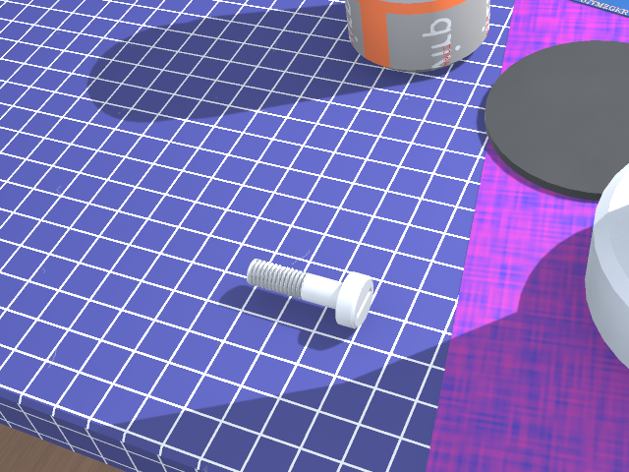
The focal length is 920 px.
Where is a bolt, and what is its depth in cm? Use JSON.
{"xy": [317, 289], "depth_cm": 31.8}
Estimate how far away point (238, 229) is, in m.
0.360
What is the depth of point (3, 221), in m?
0.379
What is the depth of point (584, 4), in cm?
42.8
